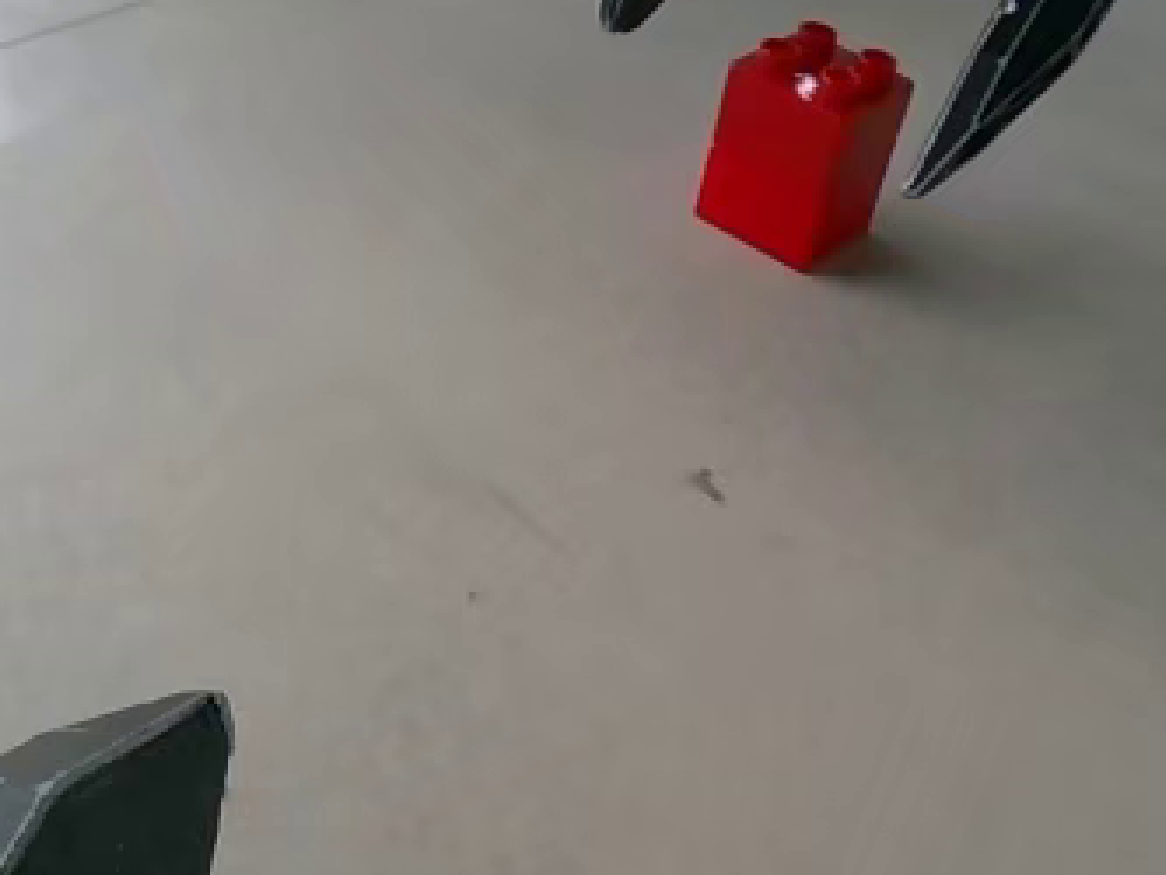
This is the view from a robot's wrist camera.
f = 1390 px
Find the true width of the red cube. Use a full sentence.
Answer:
The breadth of the red cube is about 3.9 centimeters.
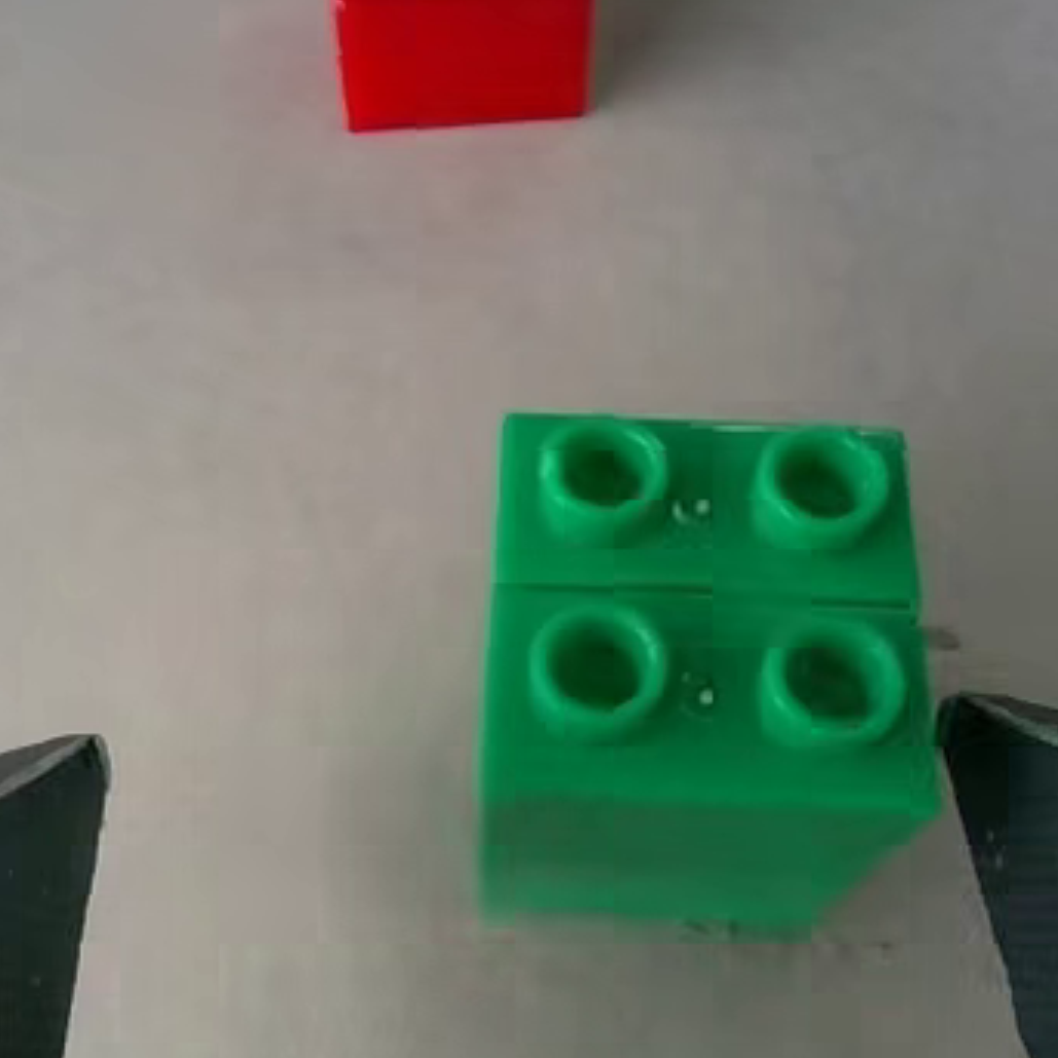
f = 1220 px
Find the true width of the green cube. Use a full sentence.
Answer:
The breadth of the green cube is about 3.1 centimeters.
